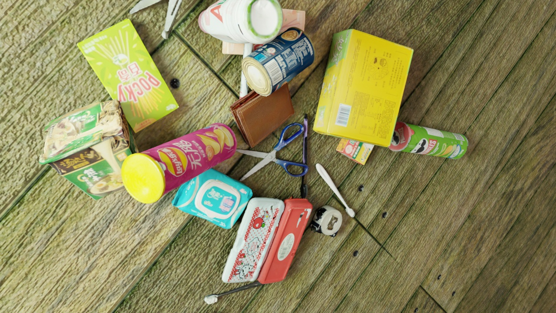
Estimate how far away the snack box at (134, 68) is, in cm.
62.7
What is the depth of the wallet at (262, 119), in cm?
74.7
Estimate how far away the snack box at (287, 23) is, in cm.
72.1
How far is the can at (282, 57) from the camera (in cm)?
68.4
